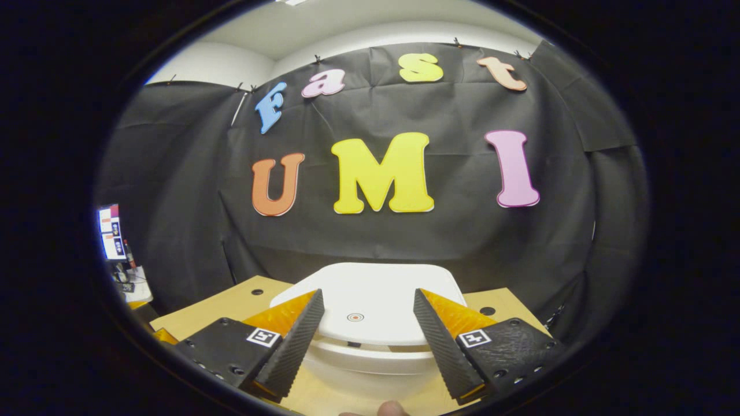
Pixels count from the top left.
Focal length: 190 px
Point (395,230) is at a depth of 0.594 meters.
Along the camera's viewing axis, point (311,166) is 0.656 meters out.
The z-distance from the camera to point (473,225) is 0.506 meters.
The scene depth at point (341,85) is 0.610 meters.
From point (341,85) to point (244,168) it is 0.648 meters.
Point (497,123) lies at roughly 0.460 meters from the camera.
